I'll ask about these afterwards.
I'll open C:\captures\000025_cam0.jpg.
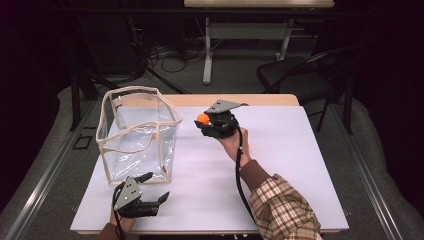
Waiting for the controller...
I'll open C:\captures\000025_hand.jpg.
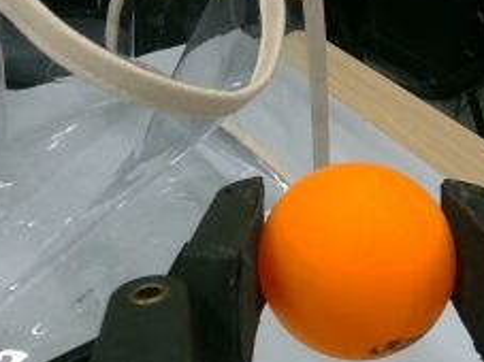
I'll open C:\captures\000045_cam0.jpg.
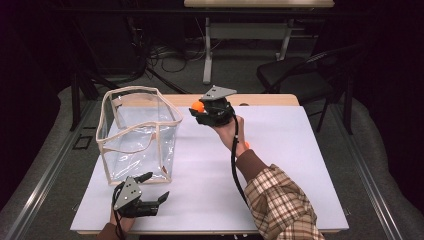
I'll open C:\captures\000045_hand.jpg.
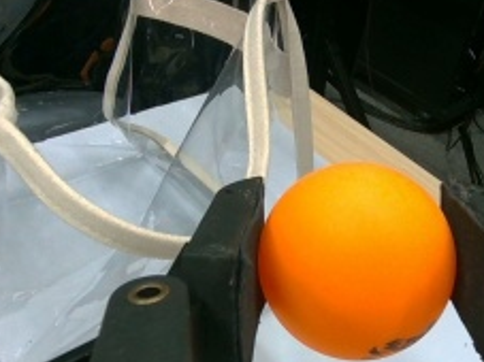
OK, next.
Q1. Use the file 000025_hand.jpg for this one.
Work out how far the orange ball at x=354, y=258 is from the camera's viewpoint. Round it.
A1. The depth is 0.07 meters.

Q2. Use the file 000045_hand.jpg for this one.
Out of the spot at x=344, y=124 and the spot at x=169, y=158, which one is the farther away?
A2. Farther: the spot at x=344, y=124

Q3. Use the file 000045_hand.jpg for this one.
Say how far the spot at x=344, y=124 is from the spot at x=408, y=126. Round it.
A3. Around 1.17 meters, point to point.

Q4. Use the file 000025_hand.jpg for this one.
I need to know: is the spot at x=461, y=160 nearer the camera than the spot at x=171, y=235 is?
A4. no

